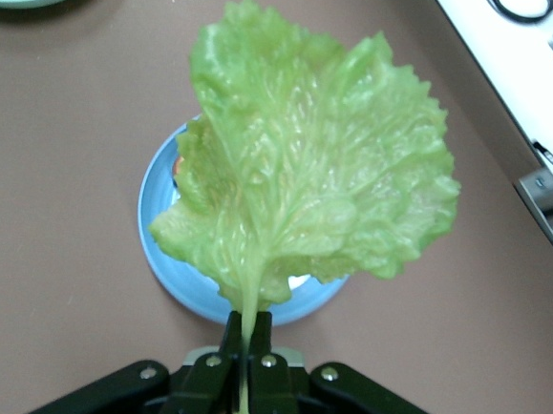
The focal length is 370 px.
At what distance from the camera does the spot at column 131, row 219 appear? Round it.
34 centimeters.

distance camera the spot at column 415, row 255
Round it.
14 centimeters.

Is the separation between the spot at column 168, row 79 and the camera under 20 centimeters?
No.

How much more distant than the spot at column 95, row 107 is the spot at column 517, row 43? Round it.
7 centimeters.

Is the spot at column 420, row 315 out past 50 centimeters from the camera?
No.

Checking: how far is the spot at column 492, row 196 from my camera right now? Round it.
38 centimeters.

